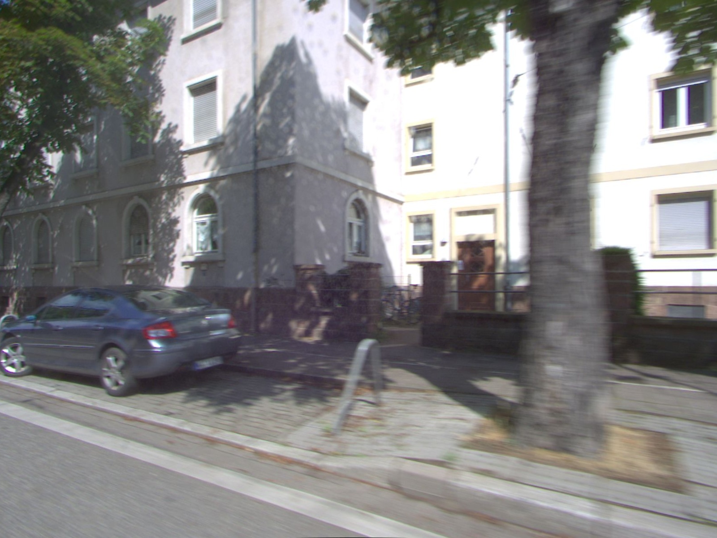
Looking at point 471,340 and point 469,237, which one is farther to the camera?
point 469,237

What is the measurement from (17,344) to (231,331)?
3.72m

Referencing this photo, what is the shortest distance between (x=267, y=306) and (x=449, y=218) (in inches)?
277

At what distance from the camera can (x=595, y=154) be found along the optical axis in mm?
3406

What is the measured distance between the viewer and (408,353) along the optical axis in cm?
818

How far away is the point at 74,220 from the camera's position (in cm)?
1553

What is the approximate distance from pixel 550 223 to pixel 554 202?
160 millimetres

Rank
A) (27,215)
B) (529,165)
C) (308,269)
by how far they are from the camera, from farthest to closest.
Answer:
(27,215), (308,269), (529,165)

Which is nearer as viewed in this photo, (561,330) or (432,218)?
(561,330)

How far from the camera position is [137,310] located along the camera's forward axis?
596 cm

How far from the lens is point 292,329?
33.9 feet

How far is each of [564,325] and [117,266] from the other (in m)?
14.3

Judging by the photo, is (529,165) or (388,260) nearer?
(529,165)

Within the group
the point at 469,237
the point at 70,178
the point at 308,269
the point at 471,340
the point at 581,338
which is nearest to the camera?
the point at 581,338

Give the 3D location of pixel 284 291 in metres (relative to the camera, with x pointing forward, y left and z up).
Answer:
(10.50, 1.78, -0.52)

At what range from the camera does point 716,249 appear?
11203mm

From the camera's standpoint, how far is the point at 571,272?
11.1 ft

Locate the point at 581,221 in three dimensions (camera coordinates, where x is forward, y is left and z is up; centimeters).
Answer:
(338, -169, 35)

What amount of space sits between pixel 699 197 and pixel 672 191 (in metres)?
0.60

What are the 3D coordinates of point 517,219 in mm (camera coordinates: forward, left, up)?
(13640, -4868, 1453)

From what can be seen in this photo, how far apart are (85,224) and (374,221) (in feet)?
33.7

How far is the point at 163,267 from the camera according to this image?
1292 cm

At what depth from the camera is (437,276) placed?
8.57 meters
